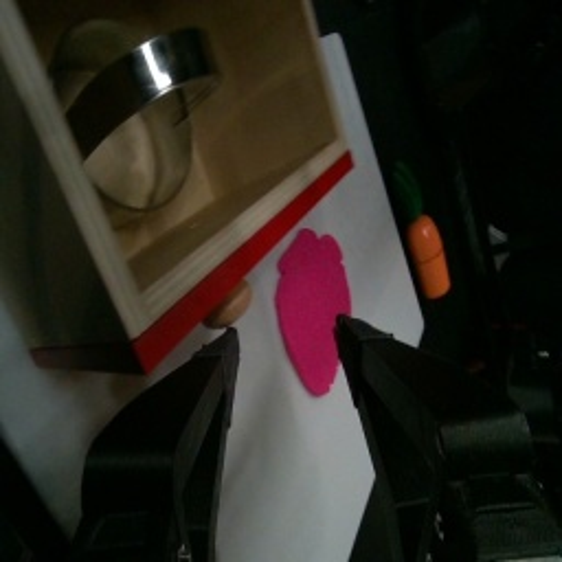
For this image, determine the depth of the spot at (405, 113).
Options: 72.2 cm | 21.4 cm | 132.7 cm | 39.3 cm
39.3 cm
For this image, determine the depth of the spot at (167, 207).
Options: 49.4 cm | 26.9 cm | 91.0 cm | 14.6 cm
14.6 cm
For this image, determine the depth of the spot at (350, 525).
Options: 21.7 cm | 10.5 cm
21.7 cm
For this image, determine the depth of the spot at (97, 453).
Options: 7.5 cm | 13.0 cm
7.5 cm
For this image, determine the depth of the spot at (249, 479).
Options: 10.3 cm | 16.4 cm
16.4 cm
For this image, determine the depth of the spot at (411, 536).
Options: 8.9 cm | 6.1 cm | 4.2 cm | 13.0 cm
8.9 cm
